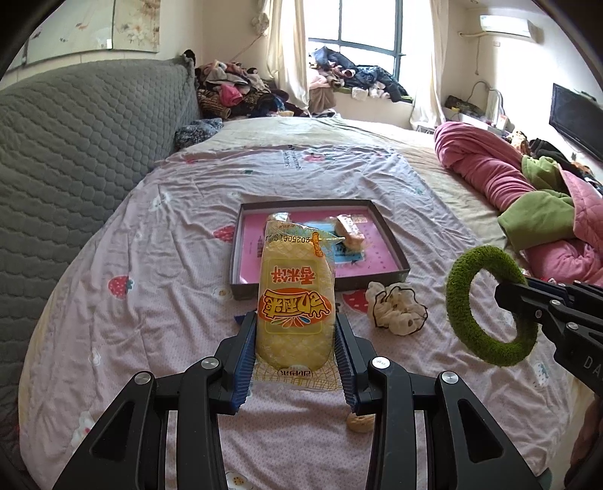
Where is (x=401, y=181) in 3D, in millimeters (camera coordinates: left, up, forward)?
(-337, 247, 670)

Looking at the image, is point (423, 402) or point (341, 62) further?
point (341, 62)

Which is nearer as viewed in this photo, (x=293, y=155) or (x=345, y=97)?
(x=293, y=155)

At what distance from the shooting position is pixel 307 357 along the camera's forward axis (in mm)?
100

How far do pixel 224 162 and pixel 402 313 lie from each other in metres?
0.72

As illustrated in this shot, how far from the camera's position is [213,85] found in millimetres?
1385

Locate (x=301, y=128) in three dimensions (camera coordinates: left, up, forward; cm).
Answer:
(-2.4, 74.0, 118.6)

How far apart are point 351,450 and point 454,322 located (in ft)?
0.66

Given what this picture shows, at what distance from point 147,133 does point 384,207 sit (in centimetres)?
101.5

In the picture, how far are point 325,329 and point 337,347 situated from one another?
0.035 feet

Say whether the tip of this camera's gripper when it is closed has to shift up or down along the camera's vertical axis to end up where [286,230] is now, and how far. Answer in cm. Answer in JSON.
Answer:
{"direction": "up", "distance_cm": 5.1}

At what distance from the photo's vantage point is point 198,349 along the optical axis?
0.29 m

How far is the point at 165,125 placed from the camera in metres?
0.91

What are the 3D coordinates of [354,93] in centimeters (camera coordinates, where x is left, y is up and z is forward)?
(-68.1, 195.5, 220.3)

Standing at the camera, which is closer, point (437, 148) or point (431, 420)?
point (431, 420)

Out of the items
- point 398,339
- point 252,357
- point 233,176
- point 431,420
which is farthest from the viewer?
point 233,176

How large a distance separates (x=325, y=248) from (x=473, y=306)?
0.38 m

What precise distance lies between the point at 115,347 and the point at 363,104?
307.2cm

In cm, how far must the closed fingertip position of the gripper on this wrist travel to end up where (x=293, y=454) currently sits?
19.4

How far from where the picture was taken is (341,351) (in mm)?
95

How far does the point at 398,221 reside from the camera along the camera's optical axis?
0.52 m

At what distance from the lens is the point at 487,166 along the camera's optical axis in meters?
0.61

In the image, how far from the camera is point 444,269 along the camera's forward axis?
40.4 cm

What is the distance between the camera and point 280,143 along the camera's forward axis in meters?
0.96

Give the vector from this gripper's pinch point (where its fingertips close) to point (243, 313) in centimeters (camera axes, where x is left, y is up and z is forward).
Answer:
(8.2, -4.9, 21.5)

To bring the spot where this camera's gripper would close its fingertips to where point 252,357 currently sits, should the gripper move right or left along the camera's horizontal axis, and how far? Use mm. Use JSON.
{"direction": "left", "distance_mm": 20}

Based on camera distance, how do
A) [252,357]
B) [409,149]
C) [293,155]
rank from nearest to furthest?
1. [252,357]
2. [293,155]
3. [409,149]
